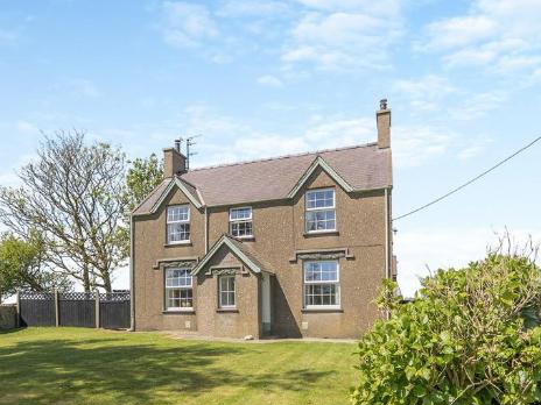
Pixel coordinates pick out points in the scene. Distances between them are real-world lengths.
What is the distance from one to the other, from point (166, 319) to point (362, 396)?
72.6 ft

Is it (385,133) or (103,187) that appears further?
(103,187)

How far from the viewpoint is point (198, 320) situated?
939 inches

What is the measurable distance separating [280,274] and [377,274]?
4.94 meters

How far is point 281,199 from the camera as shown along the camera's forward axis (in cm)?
2472

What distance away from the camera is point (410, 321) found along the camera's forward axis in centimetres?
477

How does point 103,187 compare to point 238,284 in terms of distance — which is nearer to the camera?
point 238,284

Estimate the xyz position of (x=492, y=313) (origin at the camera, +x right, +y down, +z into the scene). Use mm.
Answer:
(2187, 1125, 4517)

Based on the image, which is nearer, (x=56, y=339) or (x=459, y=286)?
(x=459, y=286)

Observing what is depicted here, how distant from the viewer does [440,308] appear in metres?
4.76

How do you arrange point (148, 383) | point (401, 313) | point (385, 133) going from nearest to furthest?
point (401, 313), point (148, 383), point (385, 133)

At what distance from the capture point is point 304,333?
74.7ft

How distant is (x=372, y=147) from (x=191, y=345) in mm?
14261

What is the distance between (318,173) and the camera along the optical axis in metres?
24.5

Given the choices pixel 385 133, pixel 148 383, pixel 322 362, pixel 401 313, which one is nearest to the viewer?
pixel 401 313

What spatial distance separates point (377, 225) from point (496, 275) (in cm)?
1765

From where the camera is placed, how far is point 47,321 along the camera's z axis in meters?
30.0

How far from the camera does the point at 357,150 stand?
26.0 m

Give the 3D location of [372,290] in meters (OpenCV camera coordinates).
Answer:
(4.84, 4.34, 21.95)

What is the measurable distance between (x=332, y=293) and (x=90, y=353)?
39.7 ft

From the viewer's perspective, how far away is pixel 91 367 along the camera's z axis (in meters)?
12.2

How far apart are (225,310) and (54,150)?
23.6 m

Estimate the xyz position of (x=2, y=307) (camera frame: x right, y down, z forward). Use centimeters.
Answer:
(-1665, 666, 2786)
